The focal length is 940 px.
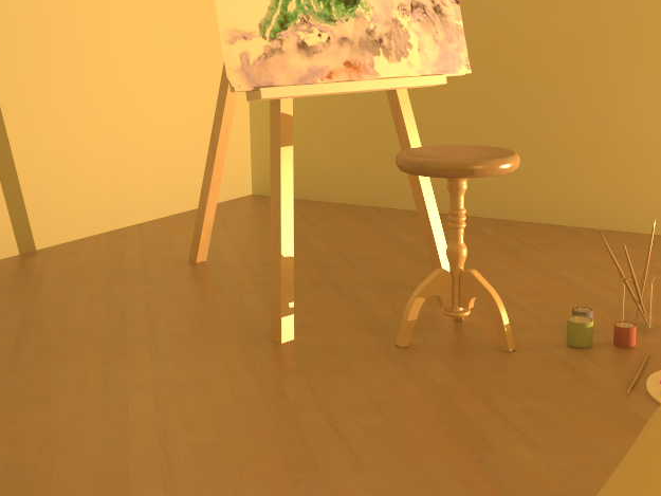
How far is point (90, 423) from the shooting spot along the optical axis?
223cm

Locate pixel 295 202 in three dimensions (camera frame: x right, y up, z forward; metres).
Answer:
(-0.18, 0.24, 4.94)

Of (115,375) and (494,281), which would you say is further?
(494,281)

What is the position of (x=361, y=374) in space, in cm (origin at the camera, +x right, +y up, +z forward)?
(8, -33, 250)

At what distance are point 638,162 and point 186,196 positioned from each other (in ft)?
7.14

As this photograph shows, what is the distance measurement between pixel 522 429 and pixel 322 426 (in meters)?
0.46

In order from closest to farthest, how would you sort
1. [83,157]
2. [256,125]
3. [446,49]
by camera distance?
[446,49] < [83,157] < [256,125]

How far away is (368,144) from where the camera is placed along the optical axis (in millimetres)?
4733

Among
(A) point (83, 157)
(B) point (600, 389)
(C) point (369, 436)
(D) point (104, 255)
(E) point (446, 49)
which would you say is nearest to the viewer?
(C) point (369, 436)

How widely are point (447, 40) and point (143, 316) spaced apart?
1382mm

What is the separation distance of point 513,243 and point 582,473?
2060mm

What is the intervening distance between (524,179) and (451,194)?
175cm

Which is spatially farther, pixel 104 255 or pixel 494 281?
pixel 104 255

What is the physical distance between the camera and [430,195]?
10.5 feet

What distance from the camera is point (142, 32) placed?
4.34 metres

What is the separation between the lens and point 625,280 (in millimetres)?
2797

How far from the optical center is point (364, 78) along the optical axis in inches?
114

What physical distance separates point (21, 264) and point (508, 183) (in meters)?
2.19

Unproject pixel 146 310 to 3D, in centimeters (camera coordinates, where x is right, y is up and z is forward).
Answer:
(-61, -20, 310)

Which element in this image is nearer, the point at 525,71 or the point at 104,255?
the point at 104,255

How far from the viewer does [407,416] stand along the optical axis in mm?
2239

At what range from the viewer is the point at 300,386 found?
2430 mm

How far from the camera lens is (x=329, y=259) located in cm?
372
